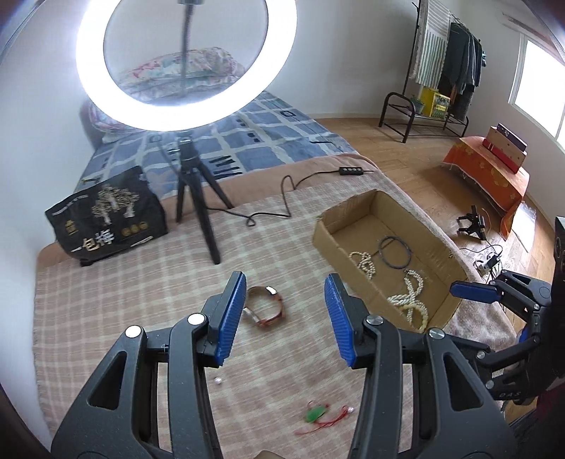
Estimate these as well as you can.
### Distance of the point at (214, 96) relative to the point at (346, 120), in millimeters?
1815 millimetres.

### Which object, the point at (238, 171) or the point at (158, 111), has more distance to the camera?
The point at (238, 171).

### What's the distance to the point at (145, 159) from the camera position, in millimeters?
597 millimetres.

